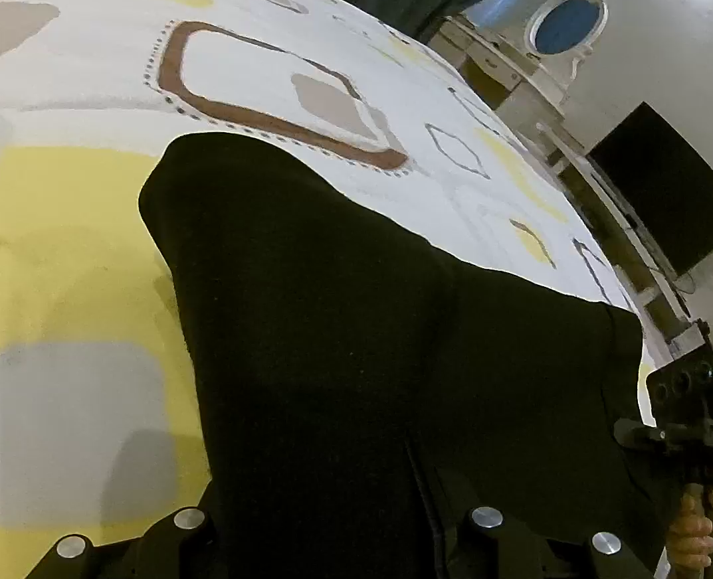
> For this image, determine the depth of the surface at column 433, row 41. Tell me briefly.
I'd estimate 2675 mm.
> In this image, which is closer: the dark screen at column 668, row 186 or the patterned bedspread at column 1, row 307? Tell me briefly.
The patterned bedspread, I think.
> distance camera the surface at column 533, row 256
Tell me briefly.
461 mm, roughly.
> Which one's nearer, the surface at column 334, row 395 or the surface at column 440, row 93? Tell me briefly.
It's the surface at column 334, row 395.
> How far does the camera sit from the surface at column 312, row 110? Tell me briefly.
The surface at column 312, row 110 sits about 353 mm away.
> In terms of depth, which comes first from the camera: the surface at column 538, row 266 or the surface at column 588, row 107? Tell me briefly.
The surface at column 538, row 266 is nearer.
